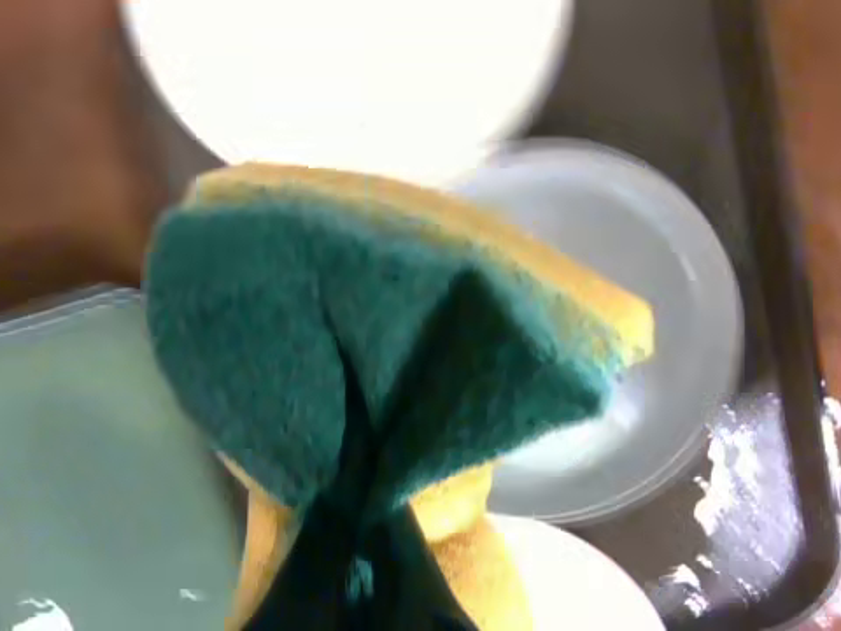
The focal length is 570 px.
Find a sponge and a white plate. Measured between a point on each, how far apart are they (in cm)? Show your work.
Sponge: pixel (312, 260), depth ≈ 9.1 cm
White plate: pixel (377, 86), depth ≈ 27.0 cm
Difference across the image ≈ 10.1 cm
Depth difference = 27.0 − 9.1 = 17.9 cm
Straight-line distance = √(difference across the image² + depth difference²) = √(10.1² + 17.9²) = 20.6 cm
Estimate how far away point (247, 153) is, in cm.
27.6
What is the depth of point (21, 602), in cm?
31.3
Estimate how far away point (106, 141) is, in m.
0.277
